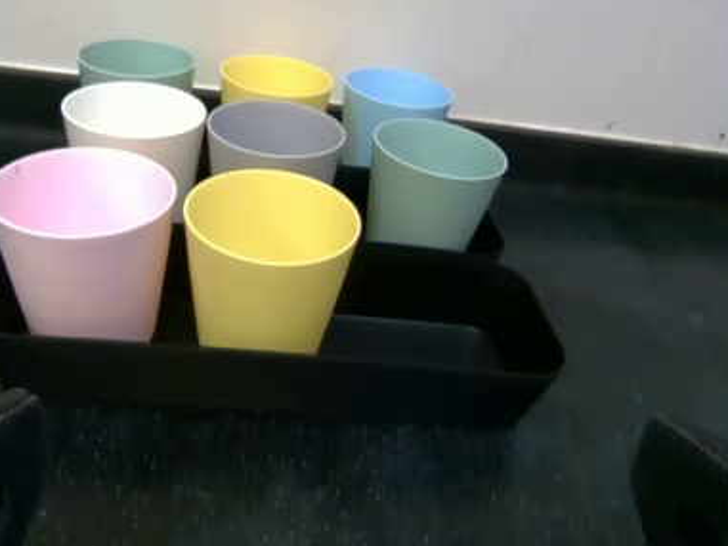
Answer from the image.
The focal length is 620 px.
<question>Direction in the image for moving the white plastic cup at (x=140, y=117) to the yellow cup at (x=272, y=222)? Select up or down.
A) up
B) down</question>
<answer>B</answer>
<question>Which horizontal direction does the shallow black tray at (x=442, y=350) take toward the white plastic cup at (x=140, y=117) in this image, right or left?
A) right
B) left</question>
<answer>B</answer>
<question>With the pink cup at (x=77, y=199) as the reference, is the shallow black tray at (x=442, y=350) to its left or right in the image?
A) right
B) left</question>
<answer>A</answer>
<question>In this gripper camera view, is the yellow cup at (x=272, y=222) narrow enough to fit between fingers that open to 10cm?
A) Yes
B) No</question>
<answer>A</answer>
